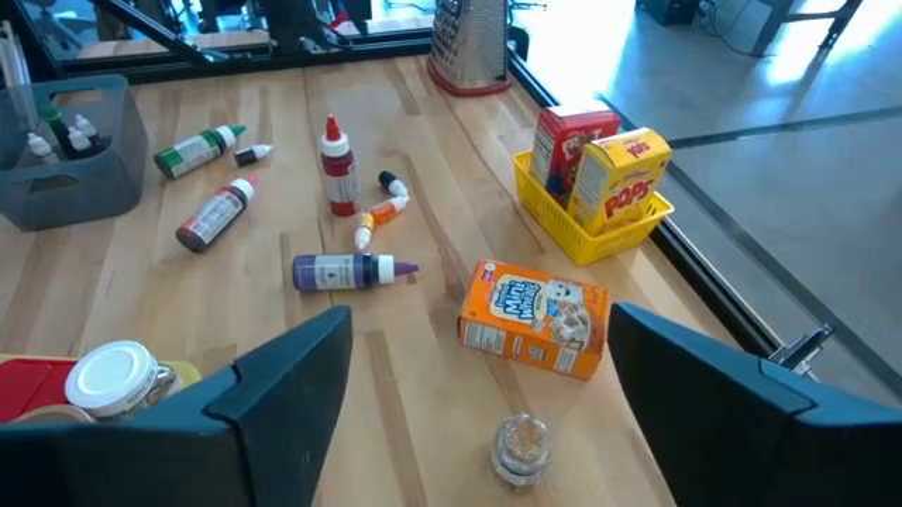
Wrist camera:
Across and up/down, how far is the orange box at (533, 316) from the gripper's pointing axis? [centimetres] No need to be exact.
right 6 centimetres / down 14 centimetres
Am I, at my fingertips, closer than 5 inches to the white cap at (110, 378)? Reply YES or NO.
NO
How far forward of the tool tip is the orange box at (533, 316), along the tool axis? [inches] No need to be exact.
around 10 inches
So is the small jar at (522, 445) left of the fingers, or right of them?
right
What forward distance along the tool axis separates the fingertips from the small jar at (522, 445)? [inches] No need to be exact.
around 6 inches
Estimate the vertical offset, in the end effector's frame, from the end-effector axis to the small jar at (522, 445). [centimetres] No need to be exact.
down 17 centimetres
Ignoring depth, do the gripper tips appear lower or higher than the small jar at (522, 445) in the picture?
higher
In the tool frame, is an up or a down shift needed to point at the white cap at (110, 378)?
down
